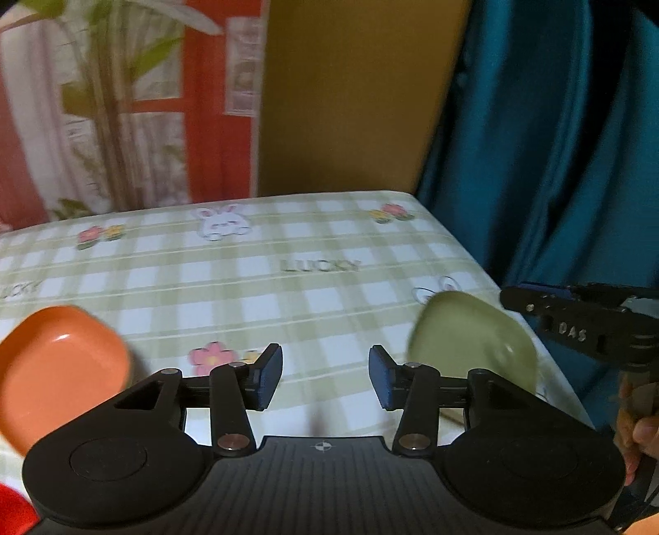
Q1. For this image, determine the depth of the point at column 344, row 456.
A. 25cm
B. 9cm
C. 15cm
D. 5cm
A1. D

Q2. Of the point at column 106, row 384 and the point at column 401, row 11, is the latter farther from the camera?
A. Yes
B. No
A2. A

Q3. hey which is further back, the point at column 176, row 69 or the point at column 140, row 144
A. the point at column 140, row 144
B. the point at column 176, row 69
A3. A

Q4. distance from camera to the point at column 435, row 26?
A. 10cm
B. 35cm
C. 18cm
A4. B

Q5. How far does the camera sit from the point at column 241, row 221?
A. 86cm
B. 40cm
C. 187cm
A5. B

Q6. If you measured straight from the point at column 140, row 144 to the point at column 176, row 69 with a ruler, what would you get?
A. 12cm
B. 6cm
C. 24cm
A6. A

